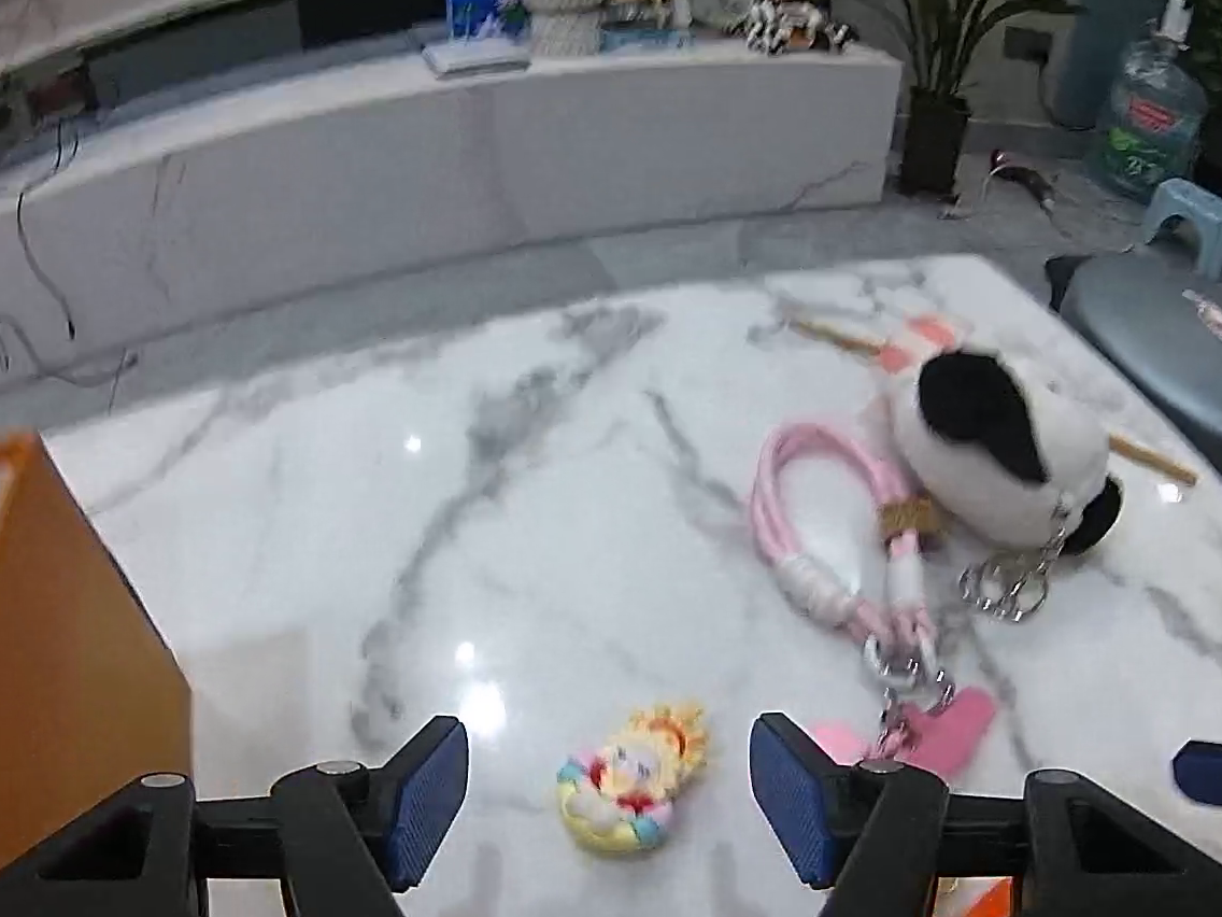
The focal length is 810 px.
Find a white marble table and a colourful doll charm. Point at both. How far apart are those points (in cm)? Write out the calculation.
White marble table: at (417, 566), depth ~ 28.7 cm
Colourful doll charm: at (635, 781), depth ~ 21.3 cm
Offset across the image ~ 9.6 cm
Depth offset = 28.7 - 21.3 = 7.4 cm
Straight-line distance = sqrt(offset across the image**2 + depth offset**2) = sqrt(9.6**2 + 7.4**2) = 12.1 cm
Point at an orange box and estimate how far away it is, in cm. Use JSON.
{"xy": [73, 620], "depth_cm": 16.9}
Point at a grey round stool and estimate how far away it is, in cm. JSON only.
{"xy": [1213, 372], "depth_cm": 39.8}
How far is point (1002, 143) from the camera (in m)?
1.670
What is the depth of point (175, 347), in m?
1.109
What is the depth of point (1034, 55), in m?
1.533
